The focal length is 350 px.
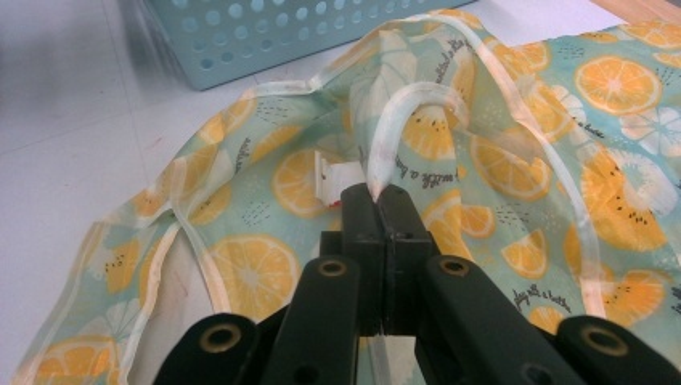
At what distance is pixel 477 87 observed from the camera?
14.9 centimetres

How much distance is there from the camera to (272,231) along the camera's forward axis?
19.5 centimetres

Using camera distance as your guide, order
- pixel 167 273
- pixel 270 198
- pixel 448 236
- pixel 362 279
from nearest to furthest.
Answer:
pixel 362 279 < pixel 448 236 < pixel 167 273 < pixel 270 198

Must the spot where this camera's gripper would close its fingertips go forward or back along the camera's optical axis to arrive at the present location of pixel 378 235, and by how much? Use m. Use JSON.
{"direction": "back", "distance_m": 0.029}

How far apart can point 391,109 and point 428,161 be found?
0.089 ft

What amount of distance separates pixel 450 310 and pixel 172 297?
16.1 centimetres

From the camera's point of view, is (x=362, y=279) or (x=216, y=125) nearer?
(x=362, y=279)

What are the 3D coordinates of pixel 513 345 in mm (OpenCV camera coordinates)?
(25, 23, 51)

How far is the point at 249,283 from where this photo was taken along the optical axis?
0.584 feet

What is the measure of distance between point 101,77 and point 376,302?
0.298m

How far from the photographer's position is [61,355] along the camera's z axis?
6.16 inches

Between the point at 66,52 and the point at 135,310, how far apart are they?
0.811 ft

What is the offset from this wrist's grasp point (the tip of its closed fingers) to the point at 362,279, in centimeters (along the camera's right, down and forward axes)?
(-0.4, 1.4, -3.2)

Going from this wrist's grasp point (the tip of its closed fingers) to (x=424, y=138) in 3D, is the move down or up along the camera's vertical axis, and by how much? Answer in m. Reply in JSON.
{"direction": "up", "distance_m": 0.027}

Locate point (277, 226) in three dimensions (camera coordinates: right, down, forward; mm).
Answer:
(-35, 20, 197)

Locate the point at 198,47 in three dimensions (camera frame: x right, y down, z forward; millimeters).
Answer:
(-94, -96, 230)

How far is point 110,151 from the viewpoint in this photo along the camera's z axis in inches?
9.18

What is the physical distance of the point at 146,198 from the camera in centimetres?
20.5

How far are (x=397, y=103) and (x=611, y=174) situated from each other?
89 millimetres

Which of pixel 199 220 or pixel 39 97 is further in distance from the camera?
pixel 39 97

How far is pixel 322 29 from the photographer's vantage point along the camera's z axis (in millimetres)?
262

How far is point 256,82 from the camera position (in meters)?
0.264

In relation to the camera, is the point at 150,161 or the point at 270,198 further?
the point at 150,161

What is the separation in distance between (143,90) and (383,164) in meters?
0.233

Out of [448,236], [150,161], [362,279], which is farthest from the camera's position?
[150,161]

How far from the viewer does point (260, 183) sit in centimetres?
21.2

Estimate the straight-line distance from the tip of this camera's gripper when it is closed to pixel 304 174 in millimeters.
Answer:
108
